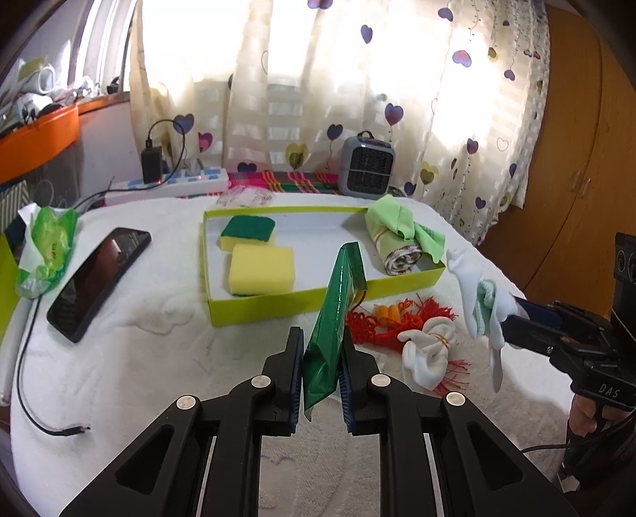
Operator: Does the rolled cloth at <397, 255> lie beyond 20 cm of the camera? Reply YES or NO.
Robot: YES
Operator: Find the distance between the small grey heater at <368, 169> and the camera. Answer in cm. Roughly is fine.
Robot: 47 cm
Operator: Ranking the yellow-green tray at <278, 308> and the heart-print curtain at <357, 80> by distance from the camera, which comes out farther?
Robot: the heart-print curtain
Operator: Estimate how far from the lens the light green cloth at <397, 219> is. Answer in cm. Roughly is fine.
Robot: 30 cm
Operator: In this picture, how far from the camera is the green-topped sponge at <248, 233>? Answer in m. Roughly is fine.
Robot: 0.26 m
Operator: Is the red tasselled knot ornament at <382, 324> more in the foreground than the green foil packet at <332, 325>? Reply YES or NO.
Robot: NO
